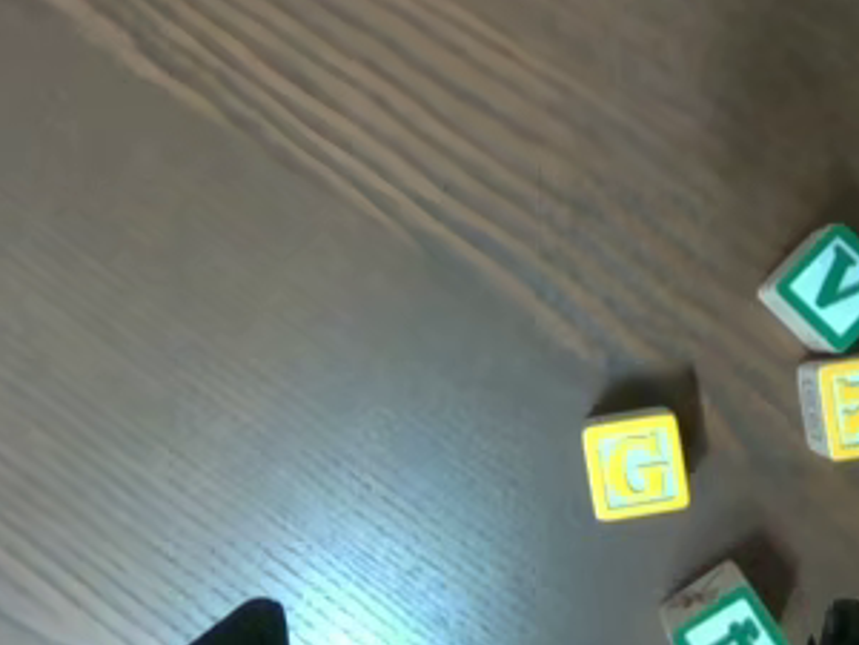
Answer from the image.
Q1. What gripper opening do I need for the yellow cube at [634, 440]? No need to be exact. Say it as you would aloud.
A1. three centimetres

Q2. From this vantage point, how far off is the yellow cube at [634, 440]? No need to be exact. Say it as you would aloud.
A2. twenty-nine centimetres

